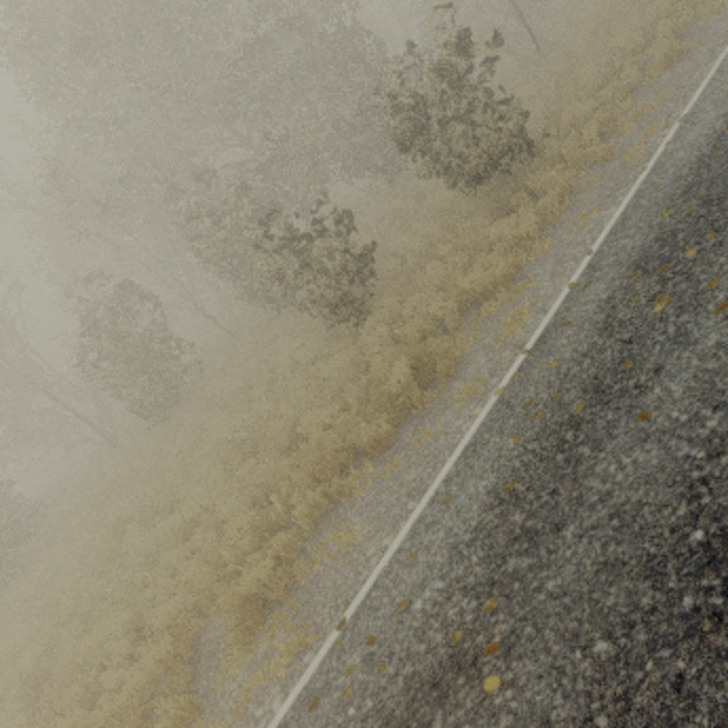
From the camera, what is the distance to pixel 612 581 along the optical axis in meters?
4.59

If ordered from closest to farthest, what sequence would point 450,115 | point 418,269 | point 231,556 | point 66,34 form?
1. point 231,556
2. point 450,115
3. point 418,269
4. point 66,34

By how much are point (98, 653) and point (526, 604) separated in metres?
8.45

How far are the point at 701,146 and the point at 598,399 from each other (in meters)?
4.72

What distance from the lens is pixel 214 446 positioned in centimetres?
1442

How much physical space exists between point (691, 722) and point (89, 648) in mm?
10763

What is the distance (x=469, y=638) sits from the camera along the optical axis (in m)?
5.19

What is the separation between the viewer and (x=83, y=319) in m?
22.7

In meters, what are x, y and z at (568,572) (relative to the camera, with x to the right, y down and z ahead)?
(1.53, 1.56, 4.94)

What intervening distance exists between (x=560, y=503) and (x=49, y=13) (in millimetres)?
20463

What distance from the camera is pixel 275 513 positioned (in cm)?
1078

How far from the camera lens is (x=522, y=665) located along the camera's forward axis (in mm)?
4607

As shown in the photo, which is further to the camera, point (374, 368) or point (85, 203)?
point (85, 203)

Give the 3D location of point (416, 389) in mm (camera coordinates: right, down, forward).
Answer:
(772, 382, 9716)

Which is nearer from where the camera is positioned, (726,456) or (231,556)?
(726,456)

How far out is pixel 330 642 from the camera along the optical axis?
6.65m

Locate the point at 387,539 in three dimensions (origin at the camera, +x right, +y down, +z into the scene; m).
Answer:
(0.27, 2.00, 7.59)

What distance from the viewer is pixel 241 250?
1986 cm

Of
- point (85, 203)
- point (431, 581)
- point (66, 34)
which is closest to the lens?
point (431, 581)

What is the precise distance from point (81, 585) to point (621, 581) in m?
13.2

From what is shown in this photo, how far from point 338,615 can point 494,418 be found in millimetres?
2739

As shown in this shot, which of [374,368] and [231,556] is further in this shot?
[374,368]

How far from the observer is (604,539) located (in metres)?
4.93
